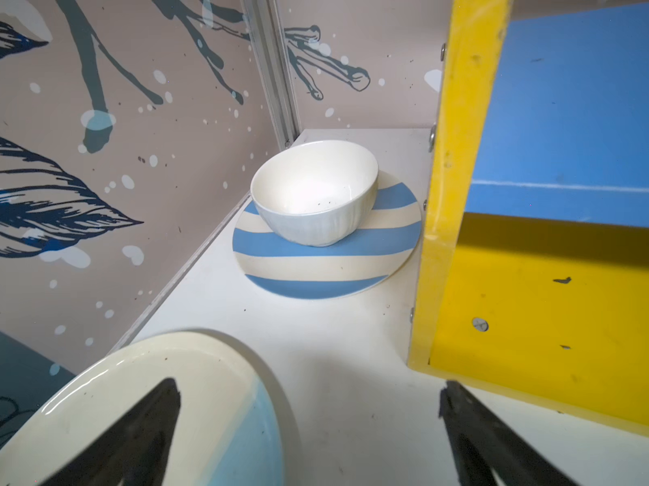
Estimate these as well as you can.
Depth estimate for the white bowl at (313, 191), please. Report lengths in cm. The white bowl at (313, 191) sits about 30.5cm away.
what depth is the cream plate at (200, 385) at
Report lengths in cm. Maybe 19.9cm.
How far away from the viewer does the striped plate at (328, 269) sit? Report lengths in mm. The camera is 257mm from the striped plate at (328, 269).
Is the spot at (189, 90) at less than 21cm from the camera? no
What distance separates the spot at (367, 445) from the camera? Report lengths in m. 0.168m or so.
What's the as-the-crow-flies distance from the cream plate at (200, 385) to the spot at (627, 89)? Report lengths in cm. approx 27.7cm
